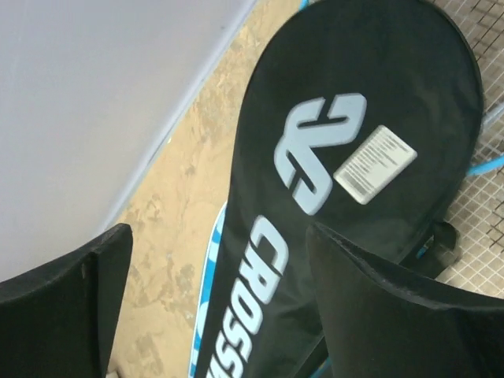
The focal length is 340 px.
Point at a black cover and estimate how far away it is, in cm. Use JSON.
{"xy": [379, 51], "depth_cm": 26.8}
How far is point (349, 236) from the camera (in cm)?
30.0
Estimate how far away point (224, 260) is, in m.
0.426
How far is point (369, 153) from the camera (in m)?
0.281
